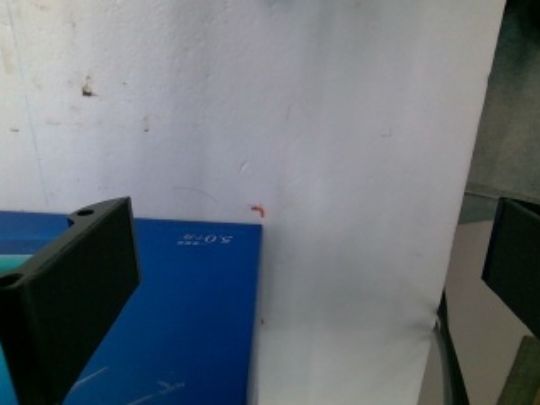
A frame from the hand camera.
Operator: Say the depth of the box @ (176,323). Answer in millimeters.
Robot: about 164 mm
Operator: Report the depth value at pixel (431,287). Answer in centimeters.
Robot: about 28.0 cm
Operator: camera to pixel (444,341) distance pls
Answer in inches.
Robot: about 10.9 in
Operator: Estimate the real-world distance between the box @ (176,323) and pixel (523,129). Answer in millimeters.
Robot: about 324 mm
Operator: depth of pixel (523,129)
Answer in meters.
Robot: about 0.312 m
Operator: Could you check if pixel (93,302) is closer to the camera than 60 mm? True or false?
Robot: false
